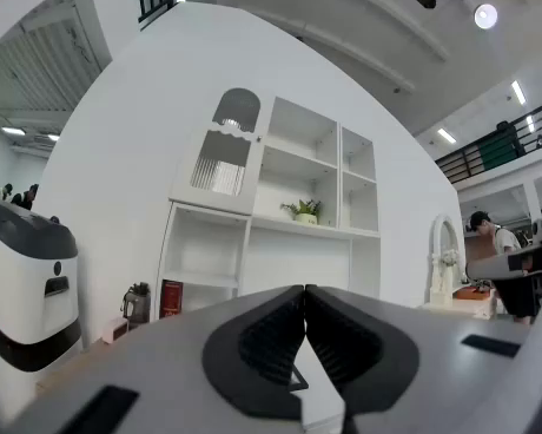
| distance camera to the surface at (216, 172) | 64.5 centimeters |
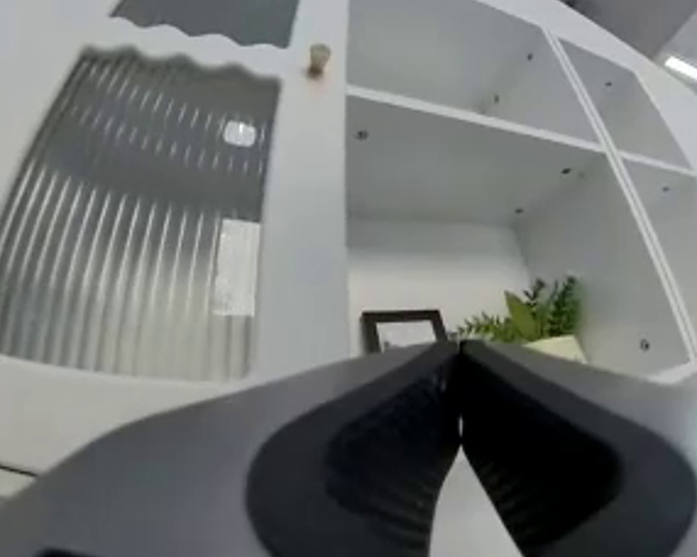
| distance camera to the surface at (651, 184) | 50.0 centimeters |
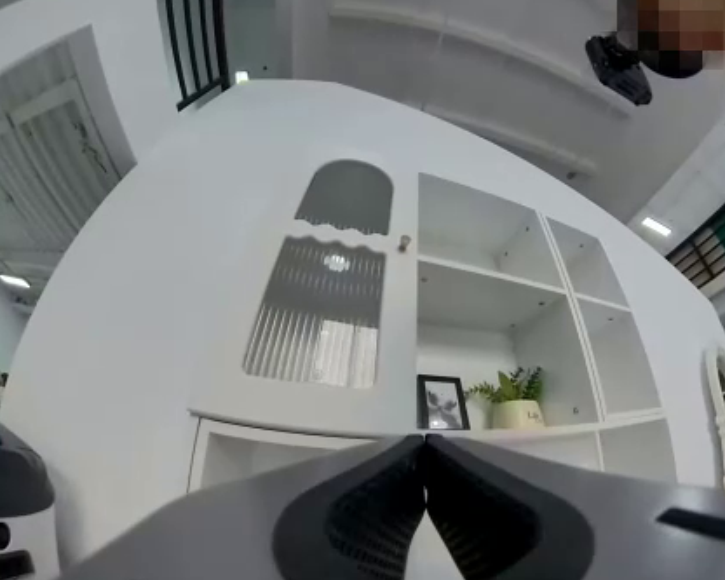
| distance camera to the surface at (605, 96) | 257.5 centimeters |
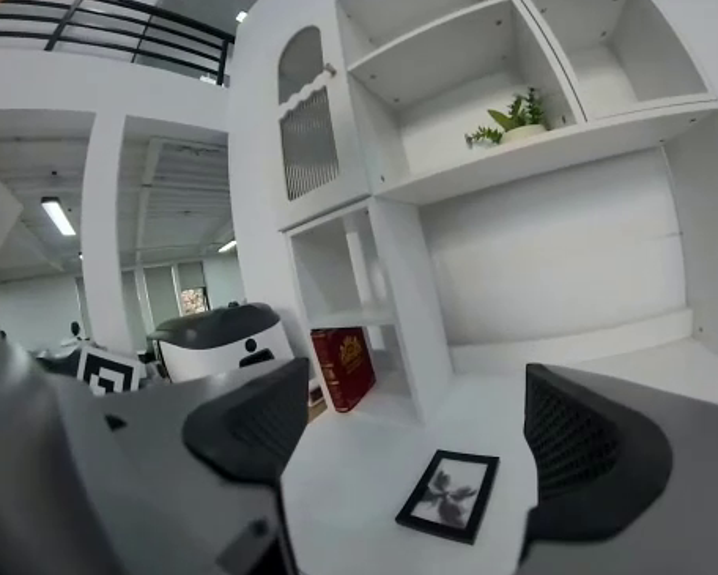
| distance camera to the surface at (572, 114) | 20.8 centimeters |
